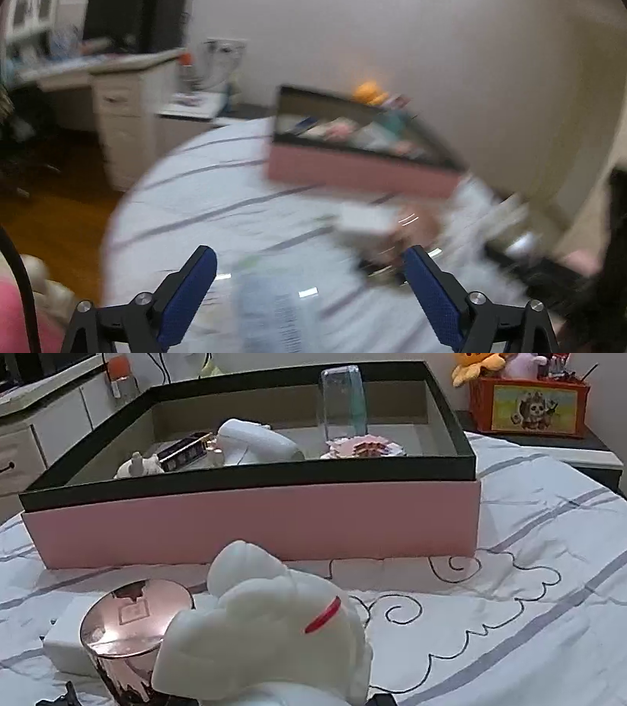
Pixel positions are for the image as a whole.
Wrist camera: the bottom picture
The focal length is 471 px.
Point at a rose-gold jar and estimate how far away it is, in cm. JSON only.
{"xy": [126, 646], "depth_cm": 15.4}
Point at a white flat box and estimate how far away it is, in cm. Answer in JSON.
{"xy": [67, 631], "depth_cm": 20.7}
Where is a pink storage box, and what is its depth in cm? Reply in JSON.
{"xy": [258, 523], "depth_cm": 24.8}
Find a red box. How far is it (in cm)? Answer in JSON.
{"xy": [532, 406], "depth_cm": 103.0}
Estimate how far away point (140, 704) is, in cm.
16.8
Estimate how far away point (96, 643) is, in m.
0.158
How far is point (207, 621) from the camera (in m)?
0.098
